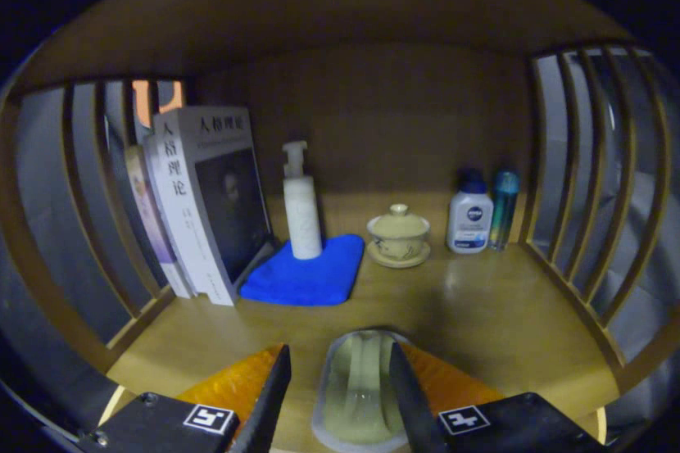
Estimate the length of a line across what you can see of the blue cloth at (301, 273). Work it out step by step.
Real size ~ 14.4 cm
Opposite edges: (245, 281), (358, 267)
Size in the image = sqrt((358 - 245)**2 + (281 - 267)**2) = 114 px
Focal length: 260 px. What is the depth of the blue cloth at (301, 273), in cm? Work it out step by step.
Distance = focal length * real size / size in the image = 260 * 14.4 / 114 = 32.8 cm
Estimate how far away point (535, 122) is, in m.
0.27
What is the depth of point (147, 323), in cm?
24.5
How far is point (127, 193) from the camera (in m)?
0.23
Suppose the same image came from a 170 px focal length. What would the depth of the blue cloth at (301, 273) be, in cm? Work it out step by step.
Distance = focal length * real size / size in the image = 170 * 14.4 / 114 = 21.5 cm
